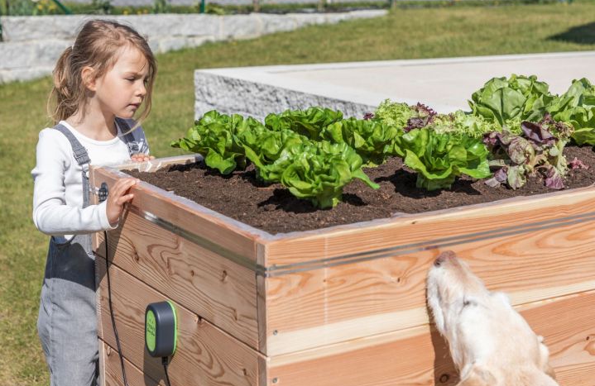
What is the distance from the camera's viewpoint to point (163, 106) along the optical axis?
10827 mm

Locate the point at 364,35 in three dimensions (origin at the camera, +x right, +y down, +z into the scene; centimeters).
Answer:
(114, -270, 1432)

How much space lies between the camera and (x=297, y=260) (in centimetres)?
236

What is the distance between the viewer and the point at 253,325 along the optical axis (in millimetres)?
2416

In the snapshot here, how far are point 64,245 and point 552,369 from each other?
6.60ft

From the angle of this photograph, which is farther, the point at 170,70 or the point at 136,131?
the point at 170,70

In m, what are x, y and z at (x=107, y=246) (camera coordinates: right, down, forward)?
(-0.77, 0.22, 3.38)

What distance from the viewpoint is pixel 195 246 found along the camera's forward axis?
106 inches

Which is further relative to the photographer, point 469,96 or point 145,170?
point 469,96

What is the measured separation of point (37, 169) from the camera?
3.37m

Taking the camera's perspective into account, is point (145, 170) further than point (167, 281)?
Yes

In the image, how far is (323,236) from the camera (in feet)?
7.84

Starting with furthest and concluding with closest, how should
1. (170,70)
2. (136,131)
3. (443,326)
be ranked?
(170,70) > (136,131) > (443,326)

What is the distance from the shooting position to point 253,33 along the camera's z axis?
14.8 metres

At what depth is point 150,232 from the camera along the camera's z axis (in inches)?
118

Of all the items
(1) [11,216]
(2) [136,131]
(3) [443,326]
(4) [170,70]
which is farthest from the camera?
(4) [170,70]

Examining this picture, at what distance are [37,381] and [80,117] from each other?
1.67m

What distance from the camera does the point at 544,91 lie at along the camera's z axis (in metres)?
3.86

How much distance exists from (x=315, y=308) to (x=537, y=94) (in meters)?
1.93

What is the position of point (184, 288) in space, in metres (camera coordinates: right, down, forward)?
(-0.38, 0.32, 2.81)

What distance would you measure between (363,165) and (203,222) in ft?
3.42

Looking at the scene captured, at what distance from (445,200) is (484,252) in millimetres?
271

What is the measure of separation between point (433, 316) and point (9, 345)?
125 inches
